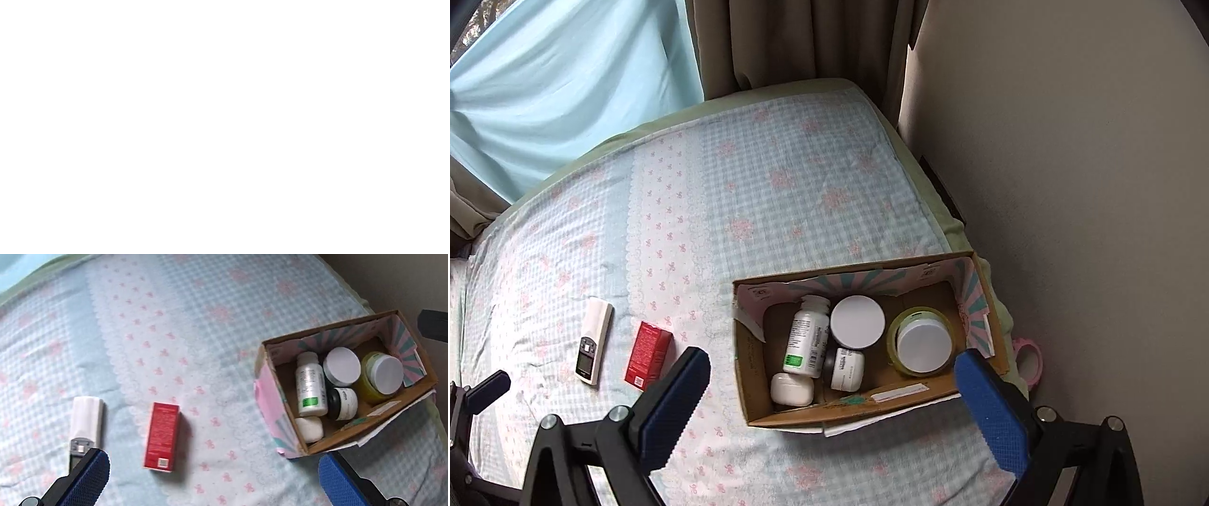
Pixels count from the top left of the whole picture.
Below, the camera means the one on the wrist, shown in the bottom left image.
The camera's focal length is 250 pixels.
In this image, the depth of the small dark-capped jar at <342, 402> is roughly 37 cm.
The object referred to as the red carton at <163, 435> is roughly 10 cm long.
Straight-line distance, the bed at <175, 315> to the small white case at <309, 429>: 33 cm.
